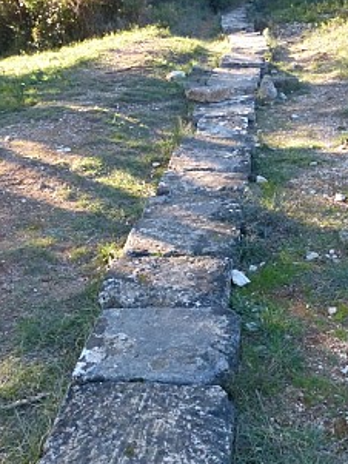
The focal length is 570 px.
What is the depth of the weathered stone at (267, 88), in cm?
644.1
